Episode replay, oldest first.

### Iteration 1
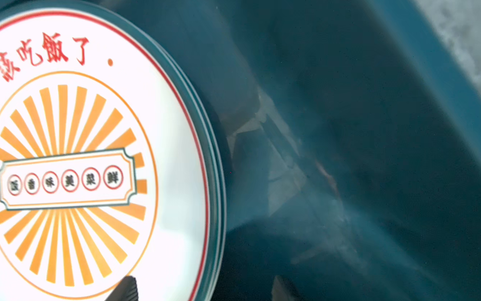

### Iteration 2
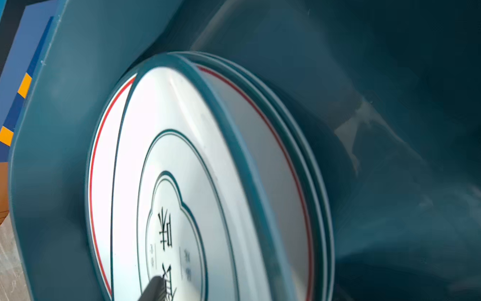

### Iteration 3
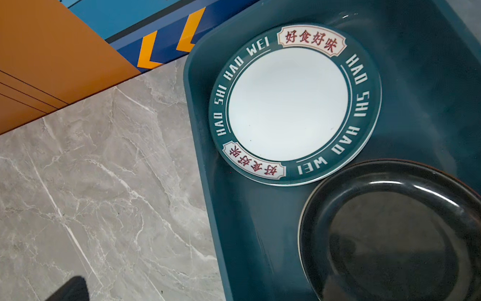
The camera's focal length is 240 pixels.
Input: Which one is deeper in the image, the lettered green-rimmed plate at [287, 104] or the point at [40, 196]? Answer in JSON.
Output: {"result": "point at [40, 196]"}
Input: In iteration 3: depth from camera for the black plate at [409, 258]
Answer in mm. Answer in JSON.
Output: {"result_mm": 240}
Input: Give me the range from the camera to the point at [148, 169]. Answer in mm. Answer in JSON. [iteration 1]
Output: {"result_mm": 112}
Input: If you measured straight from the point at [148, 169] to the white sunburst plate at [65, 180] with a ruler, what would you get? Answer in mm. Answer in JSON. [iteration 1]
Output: {"result_mm": 51}
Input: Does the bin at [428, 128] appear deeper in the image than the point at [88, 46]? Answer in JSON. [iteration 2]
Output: {"result": false}
